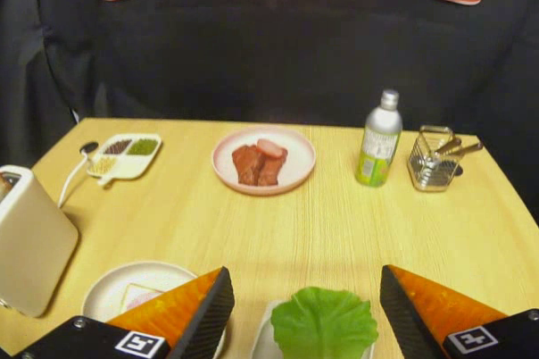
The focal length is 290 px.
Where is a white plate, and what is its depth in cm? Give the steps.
Position in the image: (295, 171)
Endpoints: (212, 160), (315, 160)
Size in the image = 315 - 212 = 103 px
True size ~ 20.6 cm
Depth = focal length * true size / size in the image = 290 * 20.6 / 103 = 58.0 cm
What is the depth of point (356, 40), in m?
0.615
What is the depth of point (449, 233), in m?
0.435
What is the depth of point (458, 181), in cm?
56.3
